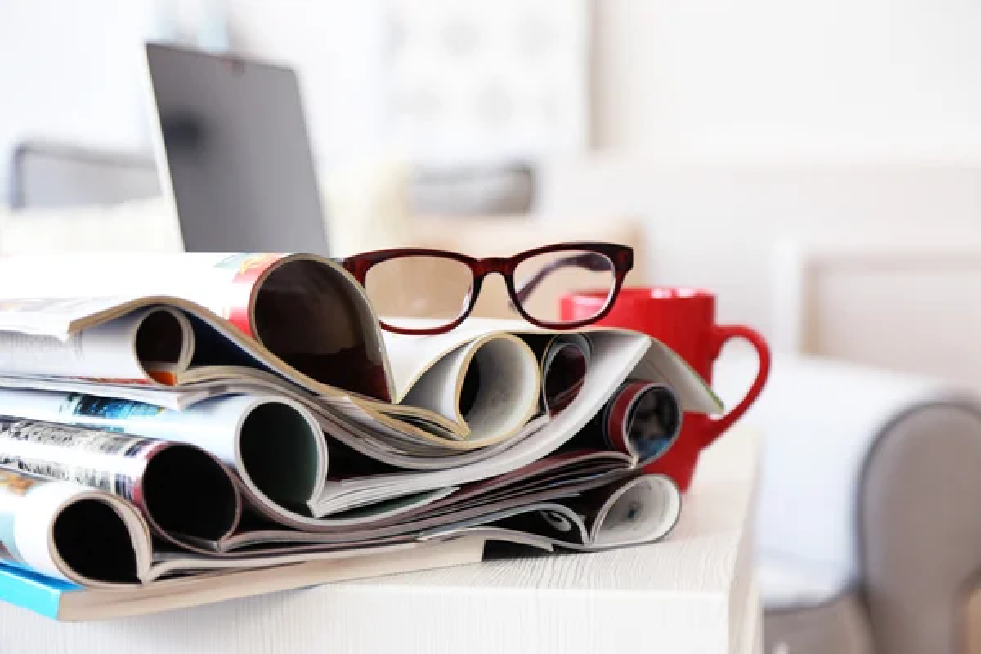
From this vantage point, how far off is the laptop at (234,152)? Give it in m. Just the number.
1.111
